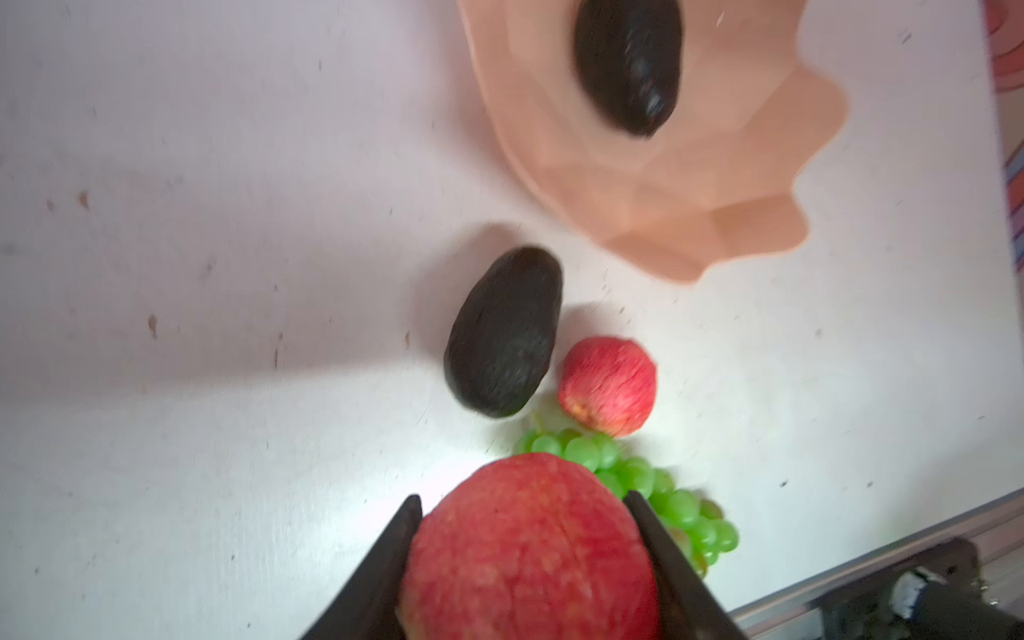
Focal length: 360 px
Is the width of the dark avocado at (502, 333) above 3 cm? yes
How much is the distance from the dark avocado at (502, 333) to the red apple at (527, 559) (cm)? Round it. 12 cm
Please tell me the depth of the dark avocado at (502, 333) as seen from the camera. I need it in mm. 175 mm
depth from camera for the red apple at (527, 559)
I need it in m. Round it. 0.06 m
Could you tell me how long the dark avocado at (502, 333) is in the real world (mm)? 87 mm
